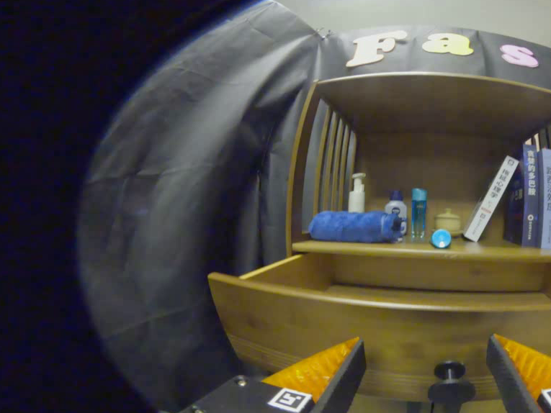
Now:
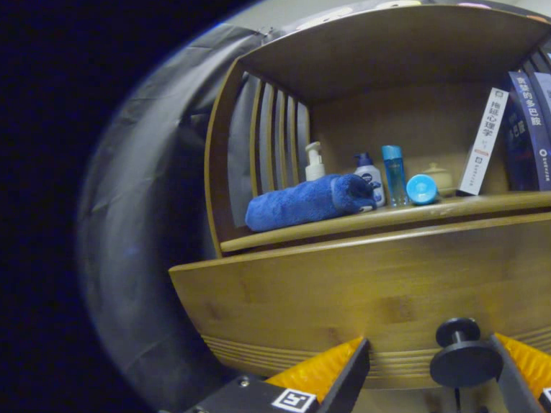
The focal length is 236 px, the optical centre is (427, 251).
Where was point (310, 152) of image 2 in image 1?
[356, 180]
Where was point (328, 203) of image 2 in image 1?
[377, 233]
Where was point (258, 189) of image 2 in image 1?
[318, 204]
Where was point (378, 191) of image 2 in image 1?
[403, 223]
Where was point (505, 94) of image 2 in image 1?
[515, 163]
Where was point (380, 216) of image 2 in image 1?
[409, 251]
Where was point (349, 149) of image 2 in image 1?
[385, 182]
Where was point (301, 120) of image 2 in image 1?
[351, 147]
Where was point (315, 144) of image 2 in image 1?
[361, 175]
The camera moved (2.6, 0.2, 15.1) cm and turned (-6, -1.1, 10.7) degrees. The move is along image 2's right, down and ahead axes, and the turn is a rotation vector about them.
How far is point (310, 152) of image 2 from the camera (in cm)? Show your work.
Match in image 1: (356, 180)
Lens distortion: too large to triangulate
Depth by eye ≈ 41.8 cm
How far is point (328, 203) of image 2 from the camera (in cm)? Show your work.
Match in image 1: (377, 233)
Lens distortion: too large to triangulate
Depth by eye ≈ 26.5 cm
